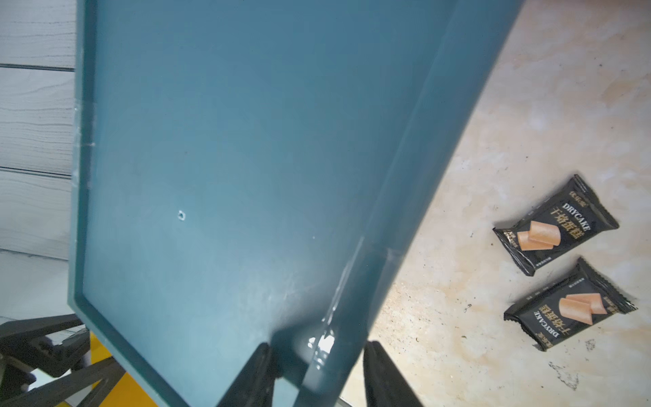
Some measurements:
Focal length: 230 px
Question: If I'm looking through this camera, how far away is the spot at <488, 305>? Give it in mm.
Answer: Its depth is about 248 mm.

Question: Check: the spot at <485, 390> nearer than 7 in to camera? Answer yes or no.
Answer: No

